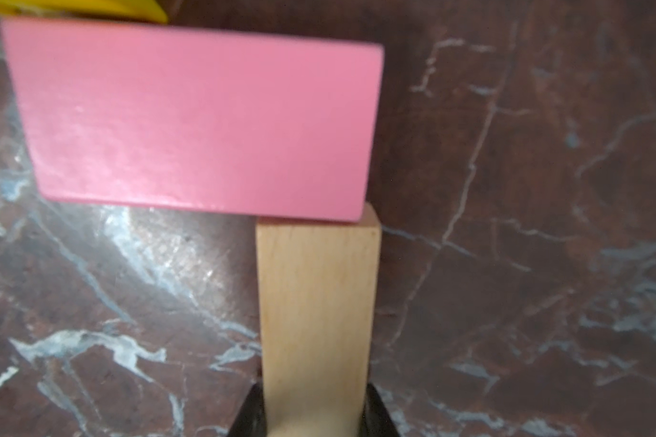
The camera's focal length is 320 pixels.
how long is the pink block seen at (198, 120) 6.0 centimeters.
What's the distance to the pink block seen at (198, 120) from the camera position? 5.5 centimeters.
